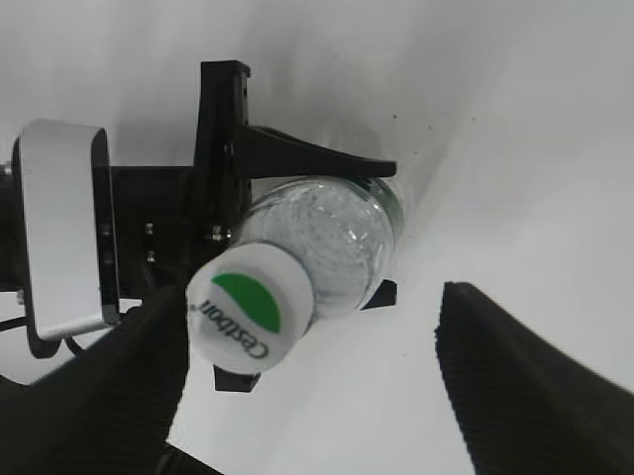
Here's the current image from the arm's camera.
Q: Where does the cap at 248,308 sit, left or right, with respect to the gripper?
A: Left.
